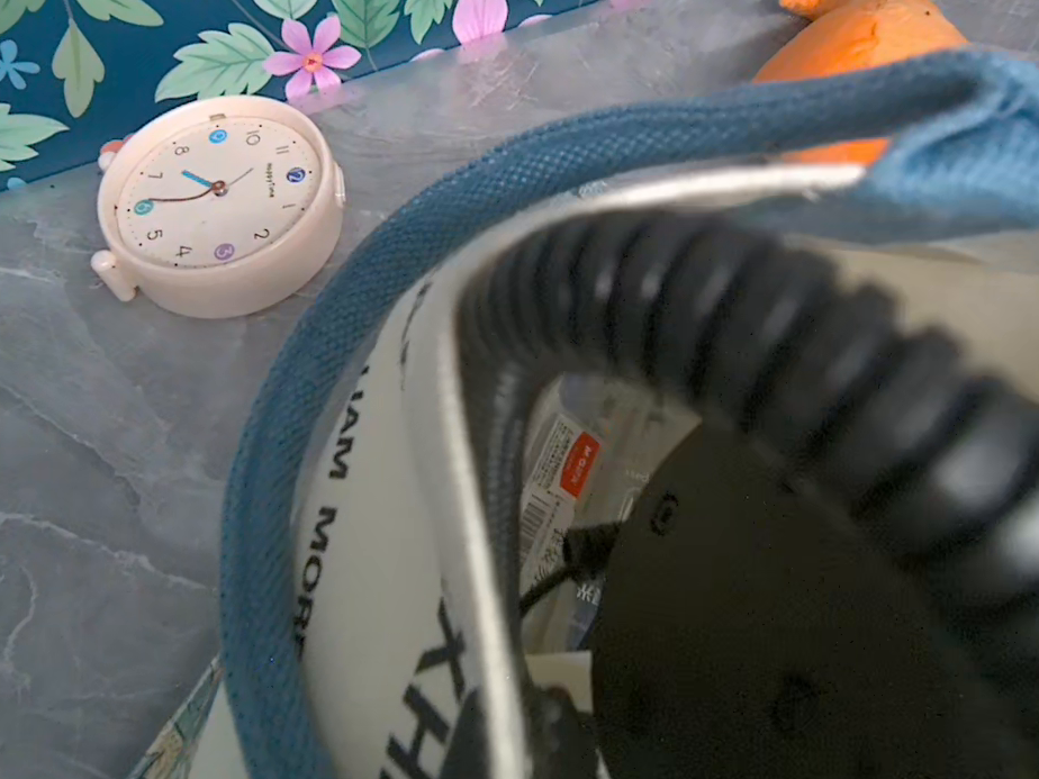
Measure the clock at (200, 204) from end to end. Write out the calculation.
Real size ≈ 13.0 cm
Endpoints: (98, 195), (342, 217)
Size in the image = √((342 − 98)² + (217 − 195)²) = 245 px
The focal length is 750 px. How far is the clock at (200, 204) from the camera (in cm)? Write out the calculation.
Distance = focal length × real size ÷ size in the image = 750 × 13.0 ÷ 245 = 39.8 cm
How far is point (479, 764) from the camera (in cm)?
7.0
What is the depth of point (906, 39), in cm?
37.1
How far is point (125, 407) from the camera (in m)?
0.380
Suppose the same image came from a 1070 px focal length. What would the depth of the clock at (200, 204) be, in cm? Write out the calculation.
Distance = focal length × real size ÷ size in the image = 1070 × 13.0 ÷ 245 = 56.8 cm
